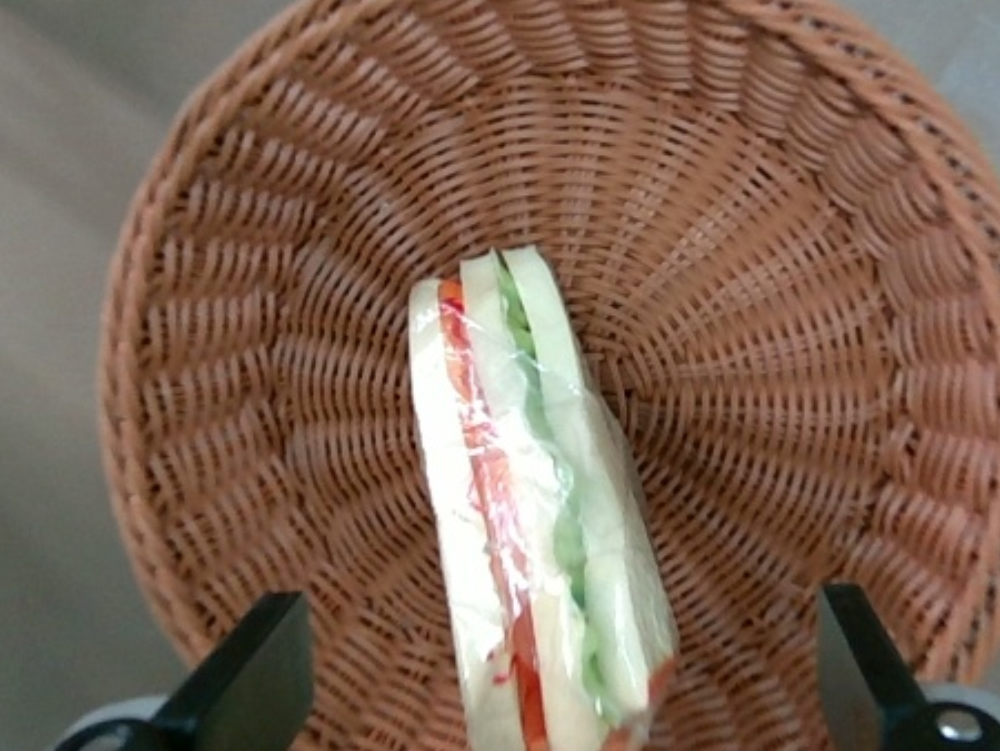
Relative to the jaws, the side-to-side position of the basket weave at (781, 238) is 7 centimetres to the right.
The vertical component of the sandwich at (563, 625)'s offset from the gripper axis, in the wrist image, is 4 centimetres down.
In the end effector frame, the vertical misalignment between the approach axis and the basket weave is 5 centimetres up.
